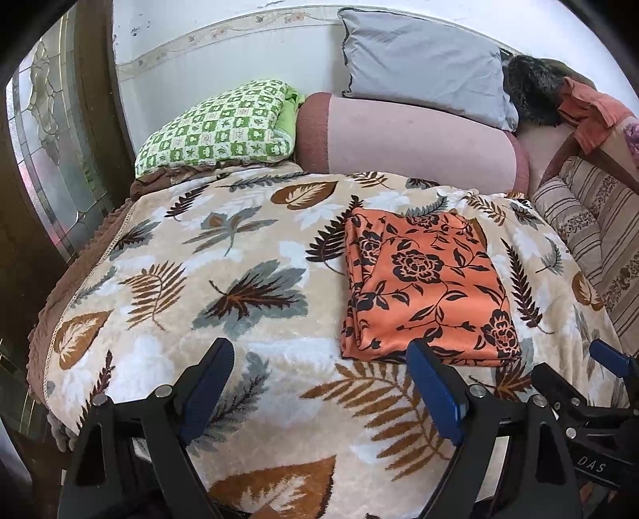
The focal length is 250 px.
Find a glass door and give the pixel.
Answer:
[44, 152]

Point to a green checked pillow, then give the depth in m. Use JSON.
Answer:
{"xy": [216, 124], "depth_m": 0.533}

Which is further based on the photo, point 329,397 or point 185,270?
point 185,270

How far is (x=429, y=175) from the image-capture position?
2.039 feet

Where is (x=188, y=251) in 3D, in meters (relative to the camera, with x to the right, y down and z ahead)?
(-0.238, -0.043, 0.405)

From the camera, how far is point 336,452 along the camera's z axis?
19.7 centimetres

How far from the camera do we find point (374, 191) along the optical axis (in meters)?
0.554

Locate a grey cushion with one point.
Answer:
(423, 64)

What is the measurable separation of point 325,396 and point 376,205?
40.7 cm

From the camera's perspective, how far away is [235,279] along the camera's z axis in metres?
0.359

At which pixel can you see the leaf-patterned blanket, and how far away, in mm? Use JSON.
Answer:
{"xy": [240, 256], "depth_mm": 395}

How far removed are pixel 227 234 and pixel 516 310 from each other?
1.758 feet

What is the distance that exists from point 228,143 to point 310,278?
1.467 feet

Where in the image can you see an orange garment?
(591,112)

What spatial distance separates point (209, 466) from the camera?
17.9cm

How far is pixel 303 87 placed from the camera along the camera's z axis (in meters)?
0.717

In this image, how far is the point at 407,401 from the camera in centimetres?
23.2

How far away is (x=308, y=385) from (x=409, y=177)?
620 mm

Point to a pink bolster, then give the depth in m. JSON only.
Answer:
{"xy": [415, 136], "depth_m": 0.580}

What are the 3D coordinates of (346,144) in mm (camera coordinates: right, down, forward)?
(79, -360, 610)

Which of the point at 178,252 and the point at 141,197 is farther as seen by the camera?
the point at 141,197

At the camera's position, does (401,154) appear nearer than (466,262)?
No

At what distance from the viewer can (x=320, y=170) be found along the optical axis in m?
0.662
